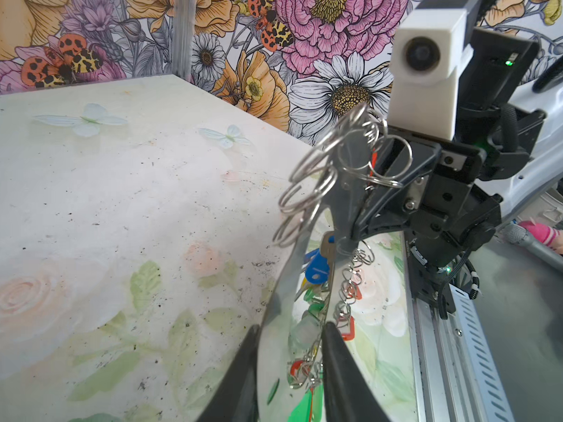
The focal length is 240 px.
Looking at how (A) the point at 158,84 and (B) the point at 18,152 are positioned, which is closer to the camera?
(B) the point at 18,152

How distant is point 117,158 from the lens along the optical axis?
378 mm

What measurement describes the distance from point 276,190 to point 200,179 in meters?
0.14

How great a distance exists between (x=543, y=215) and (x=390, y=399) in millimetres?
804

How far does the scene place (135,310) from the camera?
9.36 inches

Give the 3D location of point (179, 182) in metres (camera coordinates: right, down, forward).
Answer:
(-0.160, -0.043, 0.384)

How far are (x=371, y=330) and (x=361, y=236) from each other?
0.20m

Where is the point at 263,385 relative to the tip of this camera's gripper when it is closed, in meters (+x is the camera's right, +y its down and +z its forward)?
(-0.010, 0.006, -0.015)

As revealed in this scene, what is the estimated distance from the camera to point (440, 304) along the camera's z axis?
359 millimetres

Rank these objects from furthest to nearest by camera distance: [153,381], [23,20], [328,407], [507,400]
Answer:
[23,20] → [507,400] → [153,381] → [328,407]

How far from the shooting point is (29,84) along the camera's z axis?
457mm

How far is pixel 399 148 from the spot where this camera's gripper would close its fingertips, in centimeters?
14.2

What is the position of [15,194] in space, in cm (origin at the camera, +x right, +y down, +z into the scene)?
(-30.0, -1.7, 28.3)

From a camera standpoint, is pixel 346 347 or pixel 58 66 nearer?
pixel 346 347

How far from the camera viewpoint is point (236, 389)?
0.216ft

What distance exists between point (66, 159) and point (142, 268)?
0.21m

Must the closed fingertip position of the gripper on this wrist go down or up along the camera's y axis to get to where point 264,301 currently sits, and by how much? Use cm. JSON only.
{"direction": "down", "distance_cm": 5.1}

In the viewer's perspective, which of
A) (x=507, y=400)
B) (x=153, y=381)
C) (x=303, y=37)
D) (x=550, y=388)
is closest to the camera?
(x=153, y=381)

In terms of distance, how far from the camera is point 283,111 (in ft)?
2.35

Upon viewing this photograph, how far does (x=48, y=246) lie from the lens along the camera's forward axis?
0.837 feet

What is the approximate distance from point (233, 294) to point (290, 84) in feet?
1.93

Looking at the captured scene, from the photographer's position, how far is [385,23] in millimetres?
531

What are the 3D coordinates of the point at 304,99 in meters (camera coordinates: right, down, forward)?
(0.068, -0.304, 0.677)

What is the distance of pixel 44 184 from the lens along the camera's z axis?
1.003 feet

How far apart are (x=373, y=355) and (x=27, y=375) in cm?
31.1

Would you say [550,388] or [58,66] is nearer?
[550,388]

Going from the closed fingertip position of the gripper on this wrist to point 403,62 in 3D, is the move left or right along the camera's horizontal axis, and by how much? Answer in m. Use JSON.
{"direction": "right", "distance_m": 0.073}
